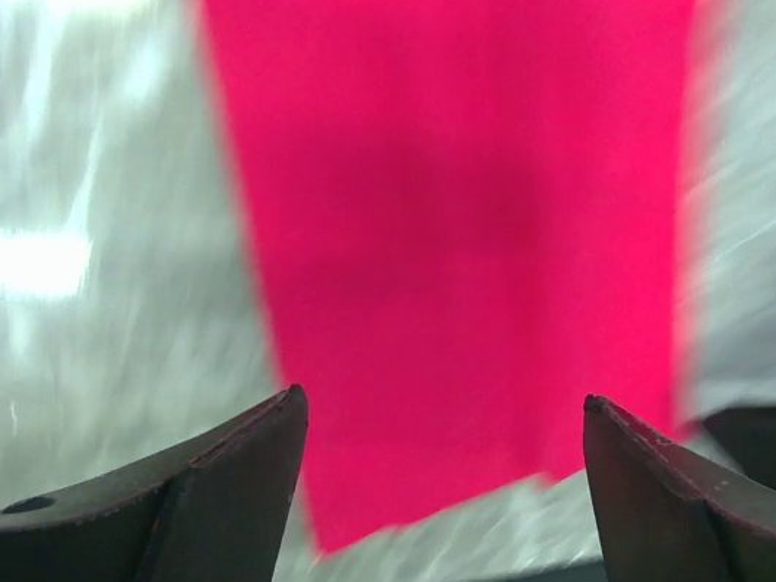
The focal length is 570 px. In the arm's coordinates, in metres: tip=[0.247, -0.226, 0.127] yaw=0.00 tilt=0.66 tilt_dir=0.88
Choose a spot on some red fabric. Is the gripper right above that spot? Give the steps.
Red fabric: pixel (456, 151)
Going straight down, the gripper lands at: (335, 286)
Offset right in the image ≈ 0.053 m
Offset up in the image ≈ 0.054 m
Image right, in the arm's axes = (cos(yaw), sin(yaw)) = (cos(0.00), sin(0.00)) = (1.000, 0.000)
Image up, in the arm's axes = (-sin(yaw), cos(yaw)) = (0.000, 1.000)
Move = offset right × image right + offset up × image up = 0.053 × (1.000, 0.000) + 0.054 × (0.000, 1.000) = (0.053, 0.054) m
Target = tip + move = (0.247, -0.226) + (0.053, 0.054) = (0.300, -0.172) m
Length of the move = √(0.053² + 0.054²) = 0.076 m
Lined up (within 0.02 m)? 0.076 ≥ 0.02, so no
